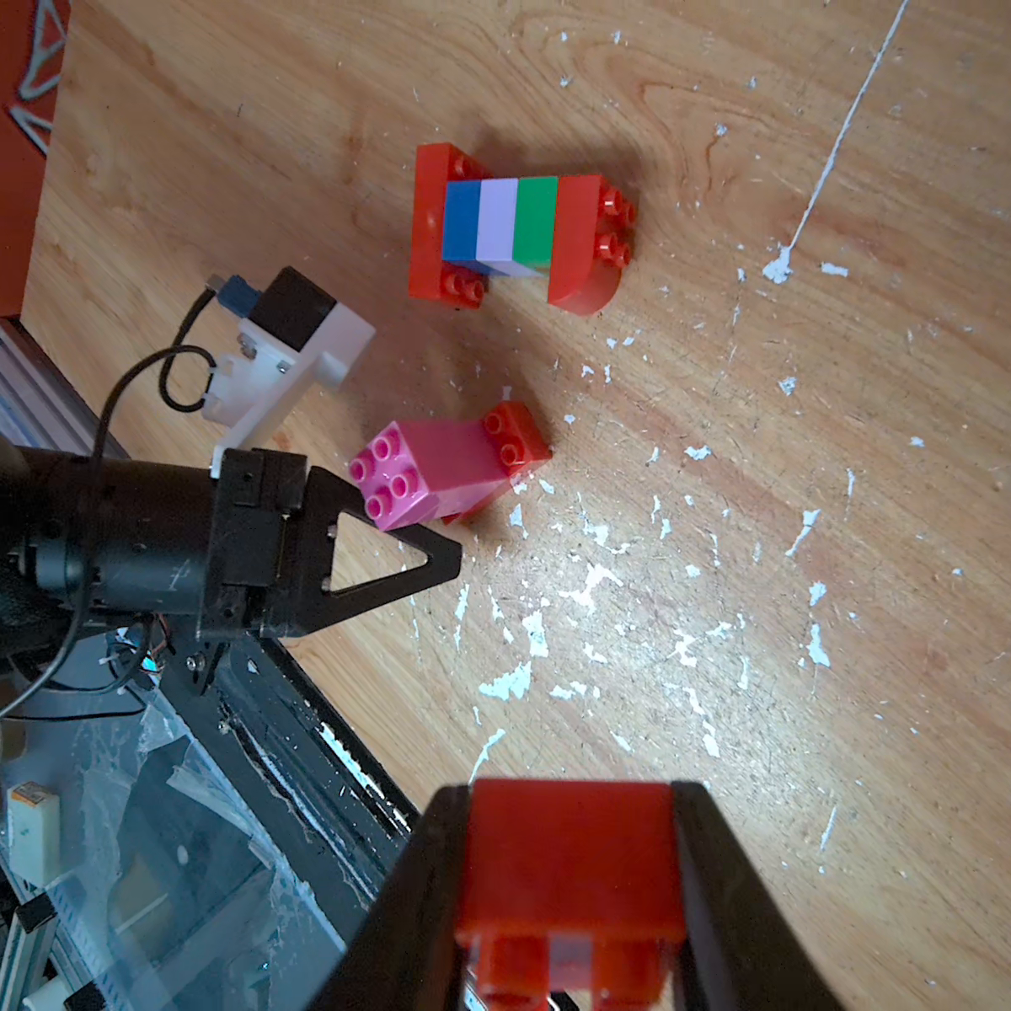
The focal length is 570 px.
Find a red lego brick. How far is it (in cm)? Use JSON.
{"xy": [596, 216], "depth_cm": 22.8}
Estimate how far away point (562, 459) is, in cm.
28.2
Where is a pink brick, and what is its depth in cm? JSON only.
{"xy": [428, 468], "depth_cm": 24.7}
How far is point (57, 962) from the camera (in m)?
0.625
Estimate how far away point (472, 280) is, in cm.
28.3
